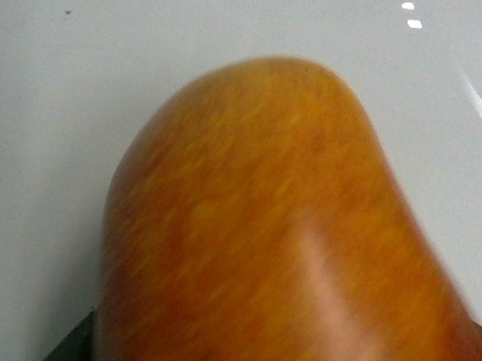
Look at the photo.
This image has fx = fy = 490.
How far above or below the gripper's pointing line is the scale near column 0, row 54 in the wrist camera image? [millimetres]
Up 40 millimeters
Would the gripper still be short of the scale near column 0, row 54 after advancing 43 millimeters in the direction it points? Answer yes or no.
Yes
What's the straight-line gap from fingertip to the glossy dark red mango near column 291, row 353? [millimetres]
43 millimeters
The scale near column 0, row 54, left or right of the fingertips, and how much? [millimetres]
Left 73 millimeters
